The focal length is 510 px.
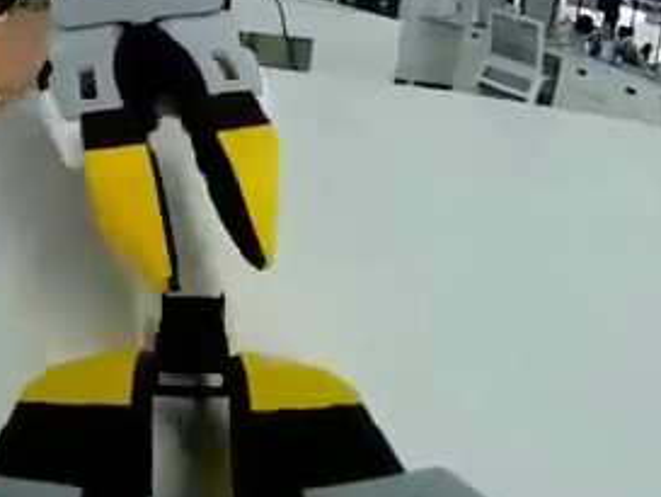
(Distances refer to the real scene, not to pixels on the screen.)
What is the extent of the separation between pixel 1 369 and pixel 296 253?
0.442 ft

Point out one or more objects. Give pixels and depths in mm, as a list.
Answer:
- white table [589,333]: 209 mm
- black plastic buckle [192,338]: 131 mm

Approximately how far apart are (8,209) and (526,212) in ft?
0.996

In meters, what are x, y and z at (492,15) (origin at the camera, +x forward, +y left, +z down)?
(3.168, -1.201, -1.504)

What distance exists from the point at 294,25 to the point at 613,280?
1.951m

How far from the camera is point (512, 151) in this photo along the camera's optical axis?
452mm

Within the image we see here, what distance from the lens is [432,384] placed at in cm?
16.9

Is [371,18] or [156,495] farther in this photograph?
[371,18]

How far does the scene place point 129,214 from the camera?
13.8 cm

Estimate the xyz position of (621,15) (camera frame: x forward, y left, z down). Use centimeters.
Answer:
(449.3, -331.8, -218.0)

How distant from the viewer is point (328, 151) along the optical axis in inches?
14.07

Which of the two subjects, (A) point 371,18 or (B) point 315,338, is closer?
(B) point 315,338

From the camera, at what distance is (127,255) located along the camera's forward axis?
13.7 centimetres

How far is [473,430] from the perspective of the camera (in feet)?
0.502

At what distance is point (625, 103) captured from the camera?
2.451 metres

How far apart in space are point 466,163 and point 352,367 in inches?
10.28

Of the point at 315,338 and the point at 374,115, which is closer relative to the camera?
the point at 315,338

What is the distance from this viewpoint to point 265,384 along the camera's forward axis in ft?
0.331
